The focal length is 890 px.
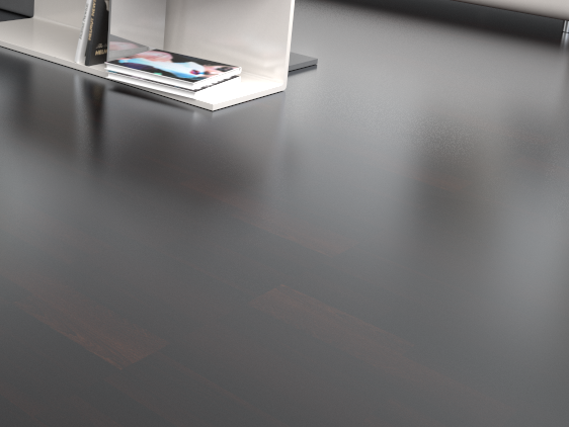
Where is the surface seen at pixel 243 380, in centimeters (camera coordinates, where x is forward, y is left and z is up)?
(108, 5, -19)

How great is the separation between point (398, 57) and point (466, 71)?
22cm

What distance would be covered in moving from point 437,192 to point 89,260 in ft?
2.28

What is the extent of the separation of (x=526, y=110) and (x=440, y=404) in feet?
4.55

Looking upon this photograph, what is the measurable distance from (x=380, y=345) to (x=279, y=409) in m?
0.20

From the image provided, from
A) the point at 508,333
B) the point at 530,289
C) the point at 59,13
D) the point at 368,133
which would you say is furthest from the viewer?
the point at 59,13

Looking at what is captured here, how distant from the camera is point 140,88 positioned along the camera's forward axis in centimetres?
215

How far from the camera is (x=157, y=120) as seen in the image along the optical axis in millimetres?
1935

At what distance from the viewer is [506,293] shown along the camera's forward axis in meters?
1.34

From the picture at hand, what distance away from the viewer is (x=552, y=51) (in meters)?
3.06

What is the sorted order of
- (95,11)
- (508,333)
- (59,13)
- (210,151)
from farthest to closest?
(59,13) → (95,11) → (210,151) → (508,333)

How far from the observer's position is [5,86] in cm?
207

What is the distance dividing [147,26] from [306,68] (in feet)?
1.56

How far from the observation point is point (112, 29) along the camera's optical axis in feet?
7.26

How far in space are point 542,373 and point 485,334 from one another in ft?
0.32

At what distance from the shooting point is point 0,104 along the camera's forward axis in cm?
194

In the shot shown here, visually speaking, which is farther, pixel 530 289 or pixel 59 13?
pixel 59 13

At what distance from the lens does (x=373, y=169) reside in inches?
70.1

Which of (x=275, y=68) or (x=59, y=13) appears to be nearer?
(x=275, y=68)

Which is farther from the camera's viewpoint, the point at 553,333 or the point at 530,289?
the point at 530,289

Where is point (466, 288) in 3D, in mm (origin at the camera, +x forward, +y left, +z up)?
(1345, -264, -106)

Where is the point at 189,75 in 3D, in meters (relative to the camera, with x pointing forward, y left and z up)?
(2.12, 0.23, 0.33)

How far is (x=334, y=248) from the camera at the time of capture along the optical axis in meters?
1.43
